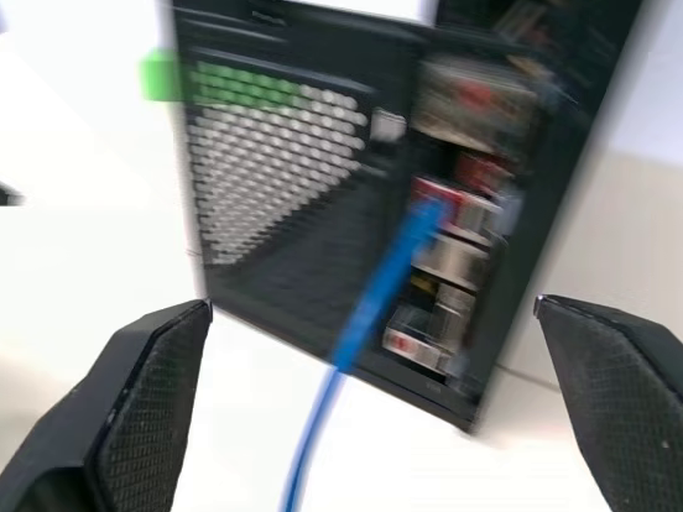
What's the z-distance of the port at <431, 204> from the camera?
8.0 in
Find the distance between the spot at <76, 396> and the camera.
2.5 in
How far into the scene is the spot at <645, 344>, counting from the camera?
2.9 in
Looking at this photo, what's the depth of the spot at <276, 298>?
11.3 in
